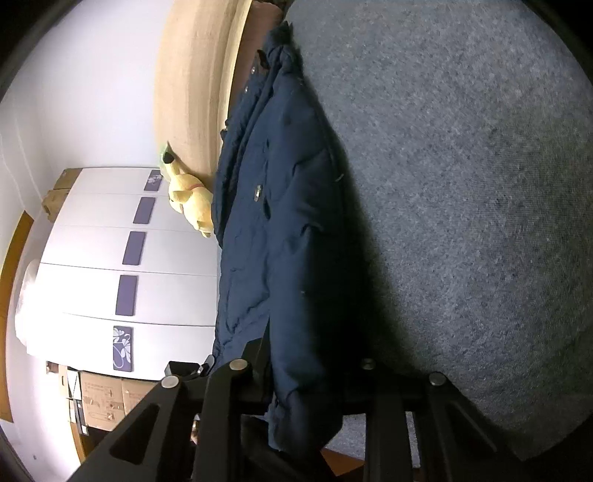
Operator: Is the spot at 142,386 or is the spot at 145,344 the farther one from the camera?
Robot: spot at 145,344
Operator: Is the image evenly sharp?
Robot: No, the picture looks somewhat soft and smeared, with little fine detail.
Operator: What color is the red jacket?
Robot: Blue
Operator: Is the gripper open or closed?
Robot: The gripper looks open, with its two jaws spread apart.
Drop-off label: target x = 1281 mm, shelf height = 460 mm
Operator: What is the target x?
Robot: The target x is 1281 mm.
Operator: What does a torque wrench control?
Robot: How tightly a fastener is turned
